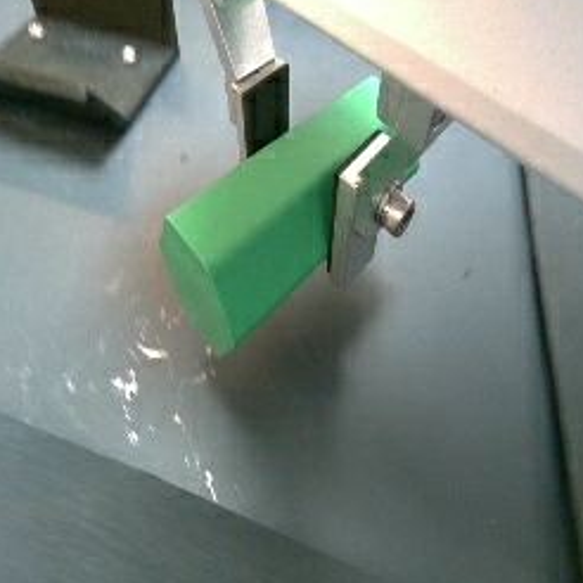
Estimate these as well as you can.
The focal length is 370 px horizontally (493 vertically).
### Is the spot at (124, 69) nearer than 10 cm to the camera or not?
no

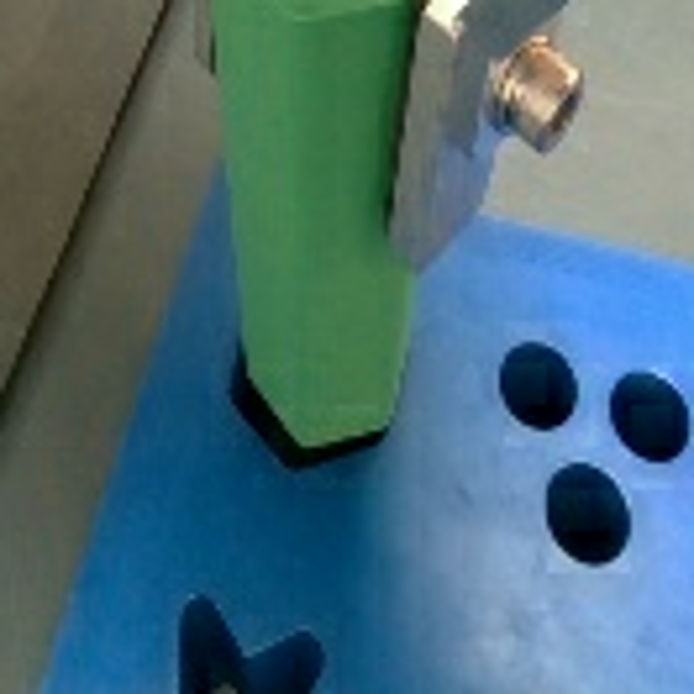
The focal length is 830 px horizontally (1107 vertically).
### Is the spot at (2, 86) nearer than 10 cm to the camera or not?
no

